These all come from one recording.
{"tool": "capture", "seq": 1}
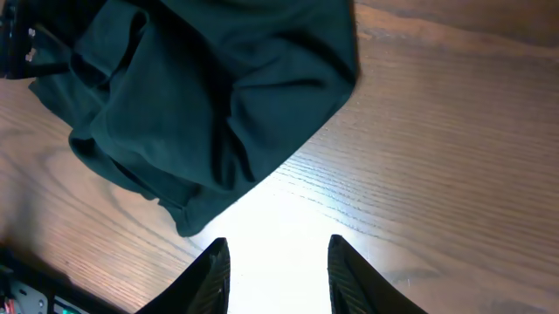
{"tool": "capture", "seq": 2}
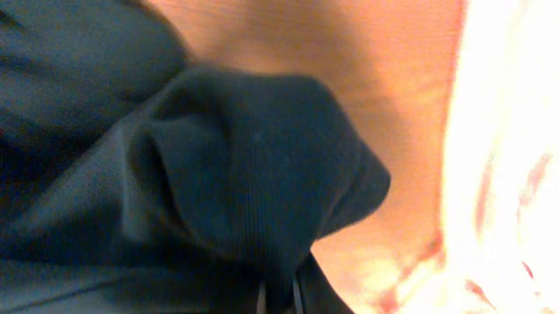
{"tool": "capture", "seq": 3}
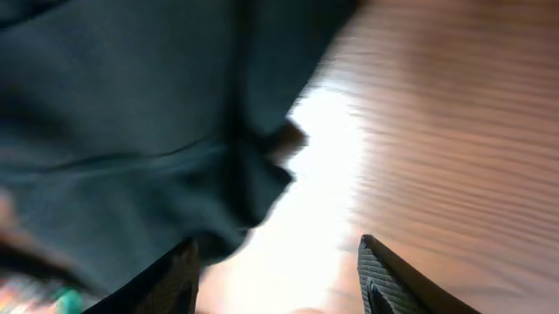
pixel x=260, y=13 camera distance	10.5 cm.
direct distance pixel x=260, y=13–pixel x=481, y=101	9.2 cm.
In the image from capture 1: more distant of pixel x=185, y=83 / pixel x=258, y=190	Pixel x=258, y=190.
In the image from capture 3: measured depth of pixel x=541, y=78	10.0 cm.
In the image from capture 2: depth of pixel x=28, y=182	21.2 cm.
